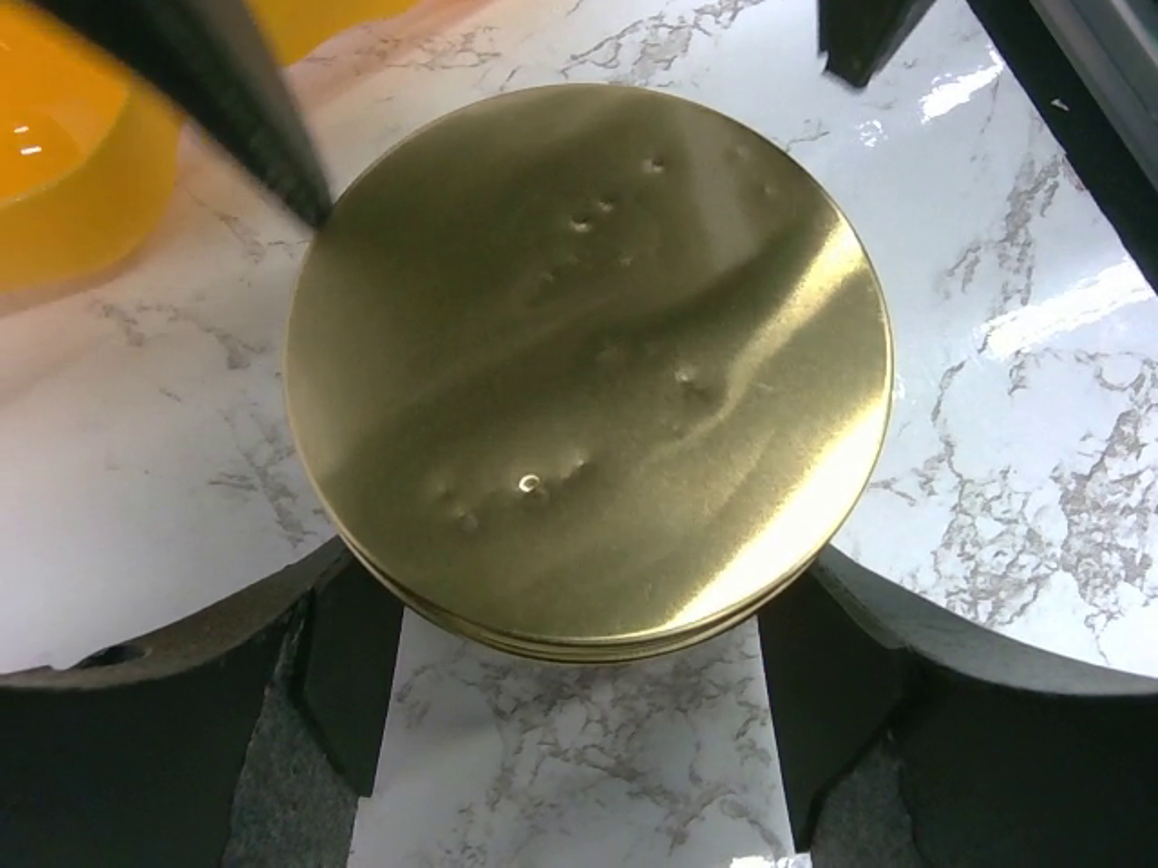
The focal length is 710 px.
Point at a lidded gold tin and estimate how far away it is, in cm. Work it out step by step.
Position in the image: (588, 362)
Edges: (351, 549), (822, 189)
Size in the image = √((822 − 351)² + (549 − 189)²) = 593 px
Actual size ≈ 8.1 cm
Depth = focal length × actual size ÷ size in the image = 710 × 8.1 ÷ 593 = 9.7 cm
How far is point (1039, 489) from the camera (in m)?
0.163
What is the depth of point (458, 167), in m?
0.100
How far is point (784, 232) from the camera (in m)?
0.098
